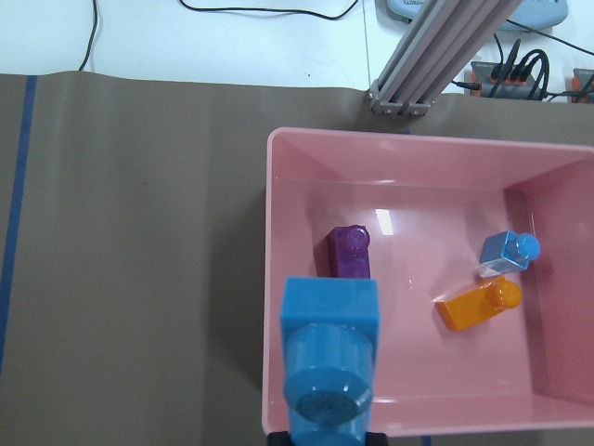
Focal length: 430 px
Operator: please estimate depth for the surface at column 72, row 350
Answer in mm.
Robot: 401 mm
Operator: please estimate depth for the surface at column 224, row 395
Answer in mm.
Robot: 412 mm
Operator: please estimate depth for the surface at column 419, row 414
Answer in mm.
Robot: 380 mm
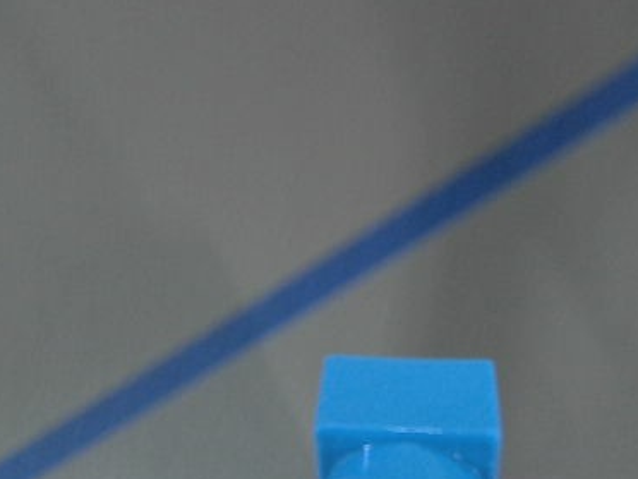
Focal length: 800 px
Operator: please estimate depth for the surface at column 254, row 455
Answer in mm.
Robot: 240 mm
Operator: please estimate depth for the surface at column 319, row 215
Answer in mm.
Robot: 232 mm
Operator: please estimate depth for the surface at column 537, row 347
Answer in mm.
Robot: 230 mm
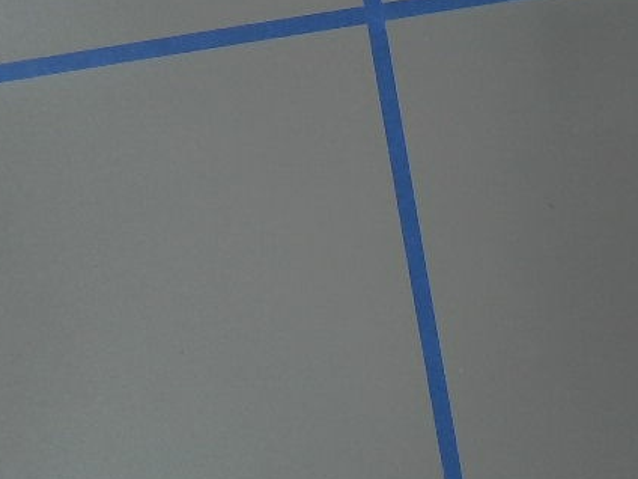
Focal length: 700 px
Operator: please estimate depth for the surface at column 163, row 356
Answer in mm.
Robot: 397 mm
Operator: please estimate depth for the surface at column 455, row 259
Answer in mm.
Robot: 389 mm
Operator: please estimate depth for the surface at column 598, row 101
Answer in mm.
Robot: 381 mm
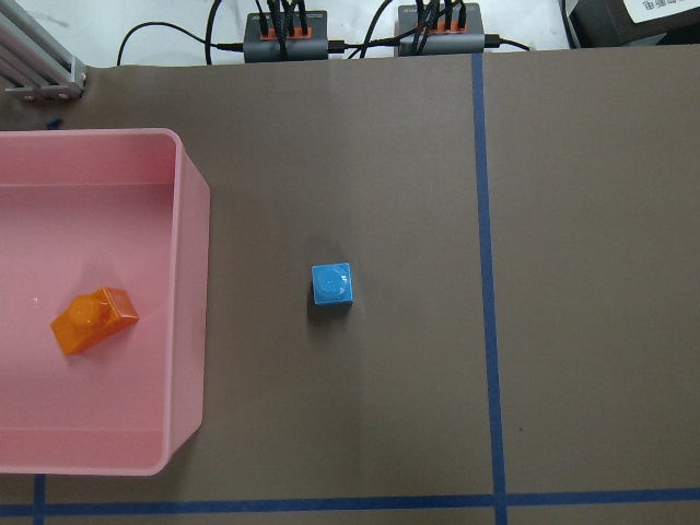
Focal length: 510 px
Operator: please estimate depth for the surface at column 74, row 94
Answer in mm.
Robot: 474 mm
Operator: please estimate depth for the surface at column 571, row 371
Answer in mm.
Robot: 436 mm
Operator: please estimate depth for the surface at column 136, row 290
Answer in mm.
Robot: 455 mm
